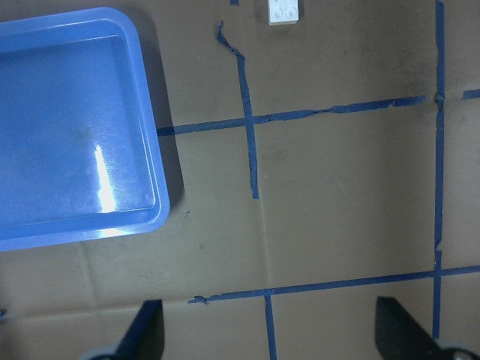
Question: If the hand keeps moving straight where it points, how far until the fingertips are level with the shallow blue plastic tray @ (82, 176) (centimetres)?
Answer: 29.5 cm

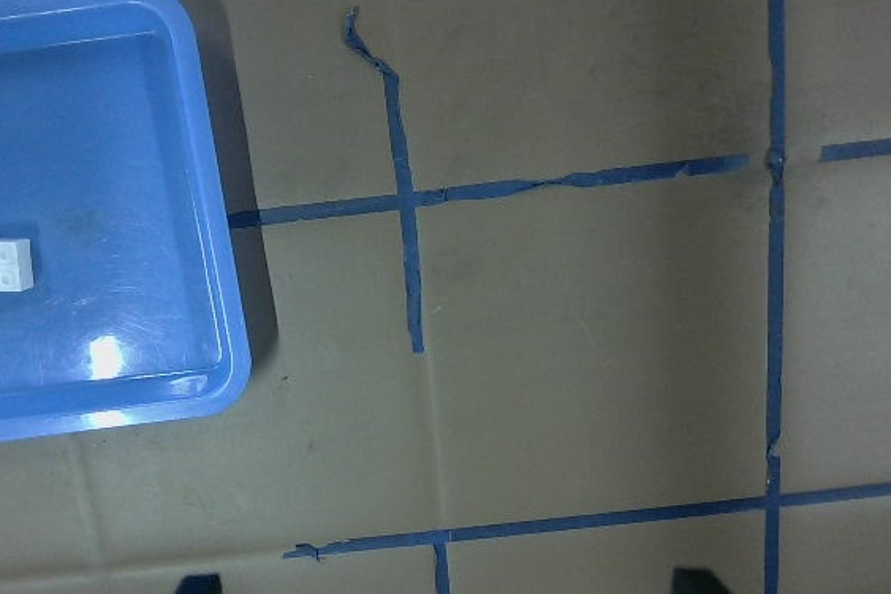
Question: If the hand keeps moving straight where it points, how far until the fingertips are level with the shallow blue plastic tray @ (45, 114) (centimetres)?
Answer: 31.5 cm

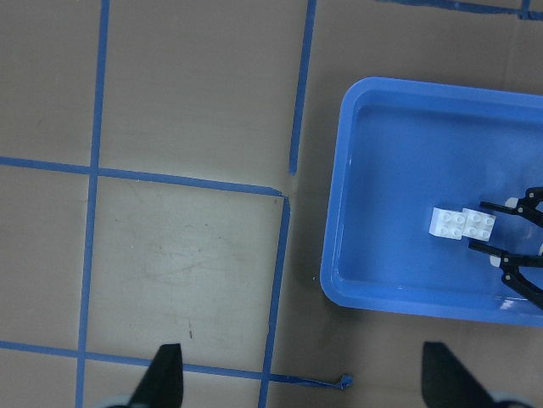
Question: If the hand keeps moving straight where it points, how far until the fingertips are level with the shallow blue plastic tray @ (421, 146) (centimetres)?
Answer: 32.5 cm

